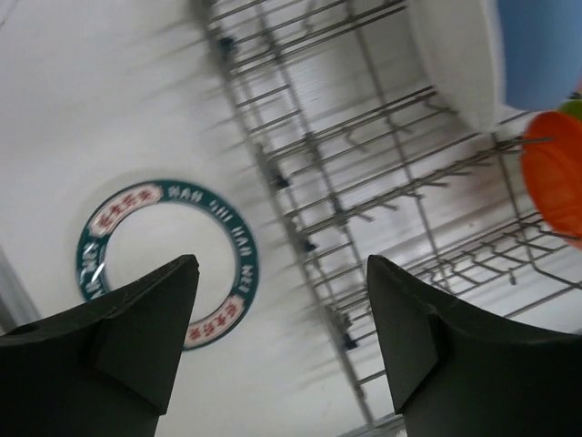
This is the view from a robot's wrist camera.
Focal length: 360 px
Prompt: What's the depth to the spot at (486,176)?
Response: 17 in

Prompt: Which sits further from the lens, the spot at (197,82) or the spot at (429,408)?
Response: The spot at (197,82)

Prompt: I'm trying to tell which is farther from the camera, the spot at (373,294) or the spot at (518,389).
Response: The spot at (373,294)

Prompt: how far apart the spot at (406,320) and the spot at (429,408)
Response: 1 in

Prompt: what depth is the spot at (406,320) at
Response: 4 in

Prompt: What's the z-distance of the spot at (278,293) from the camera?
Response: 17 in

